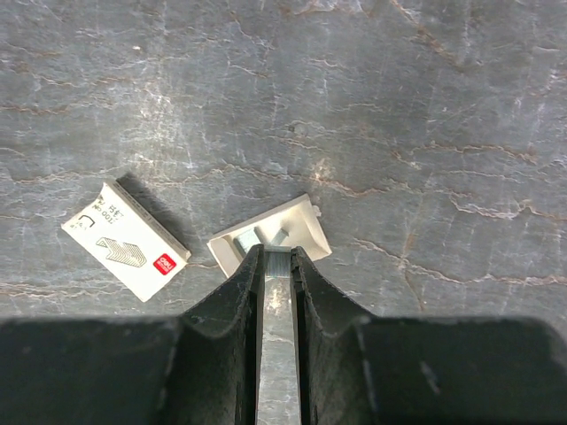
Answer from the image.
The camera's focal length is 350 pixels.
Let me know the depth of the small white tray located at (301, 226). Roughly is fine.
=> Around 18cm
is the camera less than 6.6cm away from the white staple box located at (124, 241)
(yes/no)
=> No
Between the surface at (351, 202) and the surface at (291, 405), which is at greater depth?
=> The surface at (291, 405)
Which one is closer up, the surface at (252, 43) or the surface at (557, 224)?
=> The surface at (252, 43)
How far is the small white tray located at (301, 226) away from the surface at (200, 115)? Roughly is fine.
=> Around 7cm
